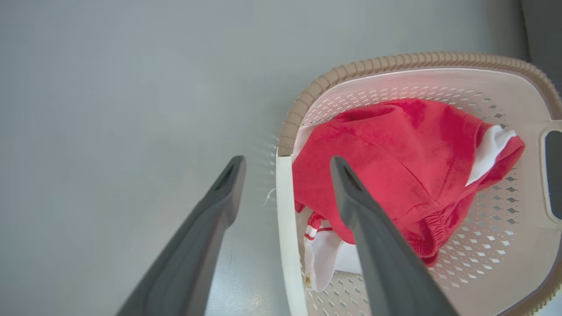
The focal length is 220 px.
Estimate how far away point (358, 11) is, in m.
0.322
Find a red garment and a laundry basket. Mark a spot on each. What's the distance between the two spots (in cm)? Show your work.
Red garment: at (406, 141), depth ≈ 20.0 cm
Laundry basket: at (496, 272), depth ≈ 20.5 cm
Difference across the image ≈ 16.7 cm
Depth difference = 20.5 - 20.0 = 0.5 cm
Straight-line distance = √(difference across the image² + depth difference²) = √(16.7² + 0.5²) = 16.7 cm
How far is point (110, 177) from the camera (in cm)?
24.8
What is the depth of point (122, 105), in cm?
25.3
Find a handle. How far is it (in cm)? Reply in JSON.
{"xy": [170, 293], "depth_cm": 5.2}
